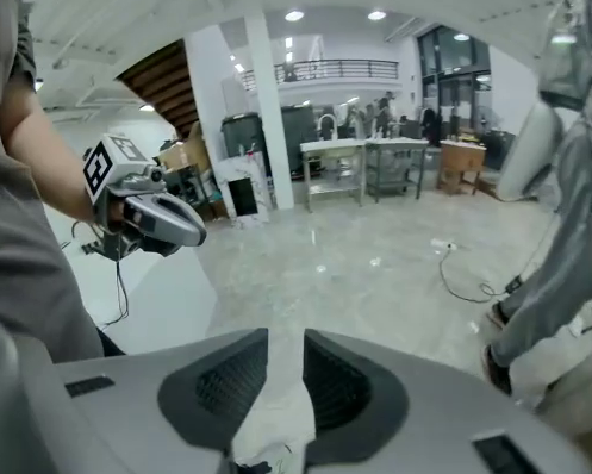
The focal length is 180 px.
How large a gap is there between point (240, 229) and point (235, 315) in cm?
123.9

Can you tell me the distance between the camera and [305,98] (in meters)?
6.011

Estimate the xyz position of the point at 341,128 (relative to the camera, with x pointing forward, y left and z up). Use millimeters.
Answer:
(2410, -678, 1605)

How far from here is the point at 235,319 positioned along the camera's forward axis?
1.035 metres

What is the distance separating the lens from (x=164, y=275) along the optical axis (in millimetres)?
724

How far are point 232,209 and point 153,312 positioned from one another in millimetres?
1548

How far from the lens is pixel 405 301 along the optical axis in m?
0.981

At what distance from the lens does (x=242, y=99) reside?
301.4cm

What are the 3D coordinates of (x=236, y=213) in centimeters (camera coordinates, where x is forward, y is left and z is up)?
(203.5, 69.6, 27.5)

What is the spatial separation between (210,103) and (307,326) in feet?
10.019

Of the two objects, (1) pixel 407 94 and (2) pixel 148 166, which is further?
(1) pixel 407 94

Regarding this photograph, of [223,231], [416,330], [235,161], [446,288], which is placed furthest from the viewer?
[223,231]

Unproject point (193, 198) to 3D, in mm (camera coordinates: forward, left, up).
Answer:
(2230, 1398, 541)

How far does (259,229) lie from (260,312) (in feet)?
3.745

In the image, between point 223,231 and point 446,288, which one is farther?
point 223,231

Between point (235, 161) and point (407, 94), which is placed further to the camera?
point (407, 94)

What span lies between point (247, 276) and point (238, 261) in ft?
0.817

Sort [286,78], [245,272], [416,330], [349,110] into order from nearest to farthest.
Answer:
[416,330] < [245,272] < [349,110] < [286,78]

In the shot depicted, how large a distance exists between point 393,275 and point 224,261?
1409 mm

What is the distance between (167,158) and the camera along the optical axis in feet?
6.649

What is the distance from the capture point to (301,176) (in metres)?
2.548

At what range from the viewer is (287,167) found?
7.281ft

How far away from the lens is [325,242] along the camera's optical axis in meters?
1.649
